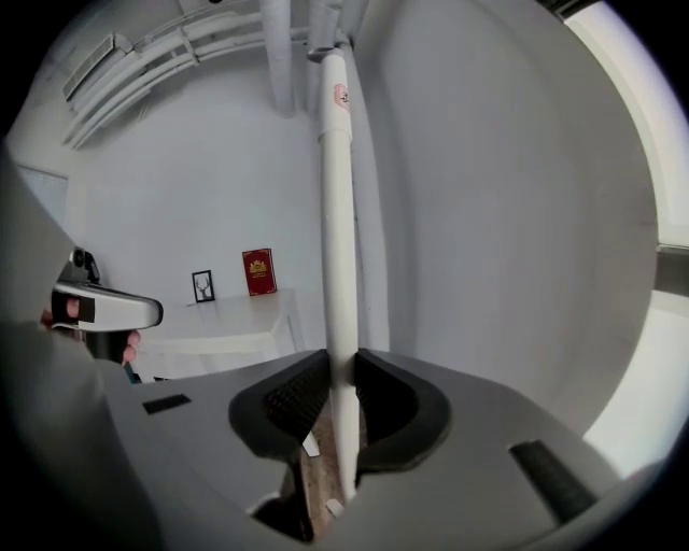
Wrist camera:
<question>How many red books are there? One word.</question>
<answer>One</answer>
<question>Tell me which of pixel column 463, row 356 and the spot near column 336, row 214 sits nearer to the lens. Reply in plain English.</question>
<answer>Comparing how far pixel column 463, row 356 and the spot near column 336, row 214 are from the camera, the nearer is the spot near column 336, row 214.</answer>
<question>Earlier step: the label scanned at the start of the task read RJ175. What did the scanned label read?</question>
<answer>The scanned label read RJ175.</answer>
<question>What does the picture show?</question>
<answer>A gripper holds a long white pole upright in a white room, with a red book and a small framed picture on a white surface behind it and a hand holding another device at the left.</answer>
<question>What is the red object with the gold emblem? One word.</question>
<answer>Book</answer>
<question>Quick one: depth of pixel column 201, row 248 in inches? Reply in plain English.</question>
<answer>The range from the camera to pixel column 201, row 248 is 33.1 inches.</answer>
